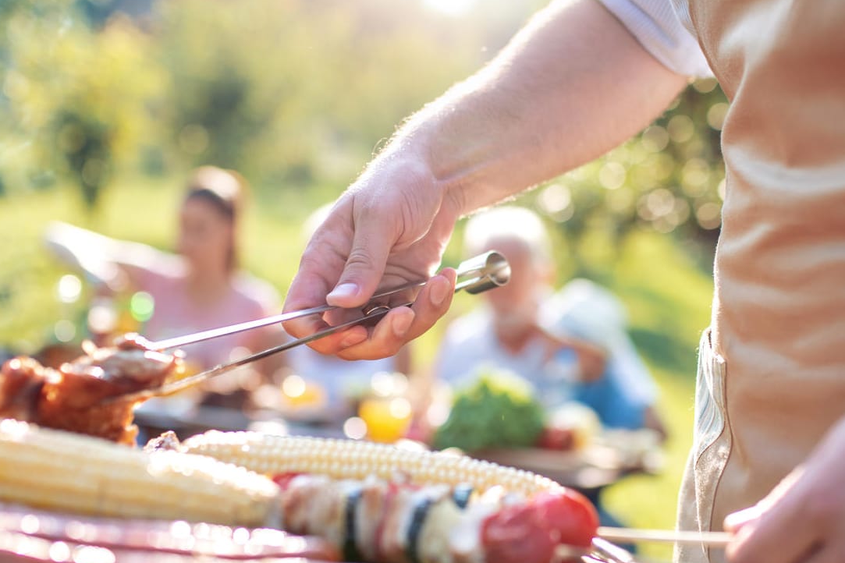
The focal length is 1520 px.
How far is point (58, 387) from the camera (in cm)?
74.4
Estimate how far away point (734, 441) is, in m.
0.76
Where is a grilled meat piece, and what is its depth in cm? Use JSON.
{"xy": [79, 390], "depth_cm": 74.4}
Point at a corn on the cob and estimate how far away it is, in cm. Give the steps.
Location: (360, 461)
Edges: (182, 443), (557, 486)
Apparent size = √((557 - 182)² + (486 - 443)²) = 377 px
True size ≈ 17.9 cm
Depth = focal length × true size / apparent size = 1520 × 17.9 / 377 = 72.2 cm
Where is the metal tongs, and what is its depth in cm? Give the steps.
Location: (375, 309)
Edges: (125, 396), (508, 267)
Apparent size = √((508 - 125)² + (396 - 267)²) = 404 px
True size ≈ 23.2 cm
Depth = focal length × true size / apparent size = 1520 × 23.2 / 404 = 87.3 cm
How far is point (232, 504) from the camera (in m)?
0.64
